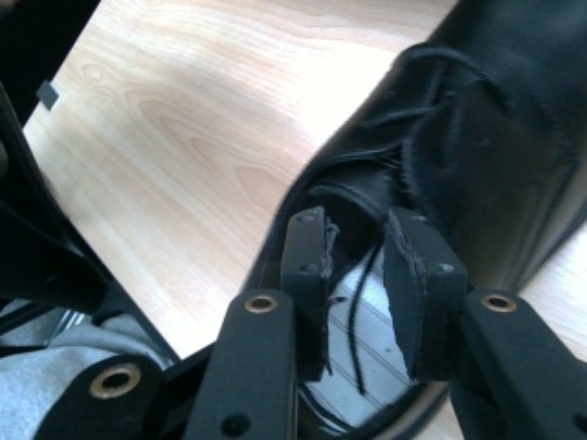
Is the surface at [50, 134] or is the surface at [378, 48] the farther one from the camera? The surface at [50, 134].
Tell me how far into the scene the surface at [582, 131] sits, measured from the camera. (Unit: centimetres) 13.9 centimeters.
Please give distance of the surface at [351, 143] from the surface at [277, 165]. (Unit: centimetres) 16.3 centimeters.
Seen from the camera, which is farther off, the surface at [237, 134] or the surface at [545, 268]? The surface at [237, 134].
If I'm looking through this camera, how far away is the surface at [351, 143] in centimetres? 11.4 centimeters.
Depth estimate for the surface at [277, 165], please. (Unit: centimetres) 27.4 centimeters.
